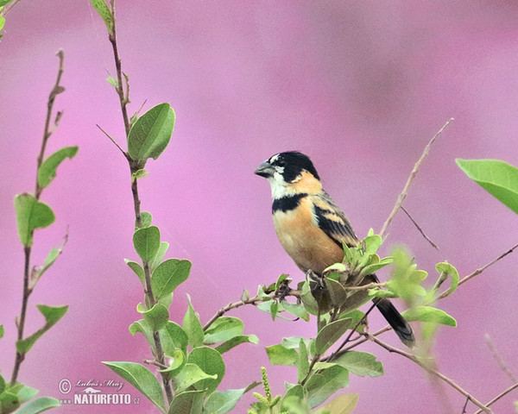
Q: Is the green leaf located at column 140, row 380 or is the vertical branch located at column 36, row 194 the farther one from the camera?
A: green leaf
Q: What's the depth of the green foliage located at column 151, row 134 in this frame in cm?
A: 55.6
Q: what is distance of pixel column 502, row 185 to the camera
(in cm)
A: 50.6
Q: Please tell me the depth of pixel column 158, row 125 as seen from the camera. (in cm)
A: 55.7
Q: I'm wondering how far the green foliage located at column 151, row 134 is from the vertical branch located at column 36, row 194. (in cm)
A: 8.9
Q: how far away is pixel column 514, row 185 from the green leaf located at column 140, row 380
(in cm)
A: 21.4
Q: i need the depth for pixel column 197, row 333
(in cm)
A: 59.1
